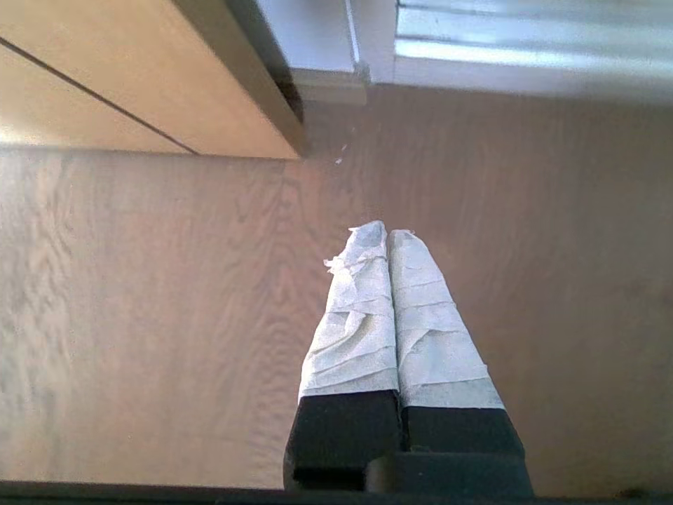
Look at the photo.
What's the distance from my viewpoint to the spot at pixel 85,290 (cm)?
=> The depth is 71.0 cm.
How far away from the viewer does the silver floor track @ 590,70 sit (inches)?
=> 23.2 in, roughly.
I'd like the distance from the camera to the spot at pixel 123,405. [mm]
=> About 697 mm from the camera.
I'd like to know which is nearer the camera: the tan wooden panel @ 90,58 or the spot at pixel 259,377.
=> I'd say the tan wooden panel @ 90,58.
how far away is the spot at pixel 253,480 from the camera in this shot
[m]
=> Depth: 0.675 m.
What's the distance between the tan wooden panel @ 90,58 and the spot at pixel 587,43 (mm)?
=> ~574 mm
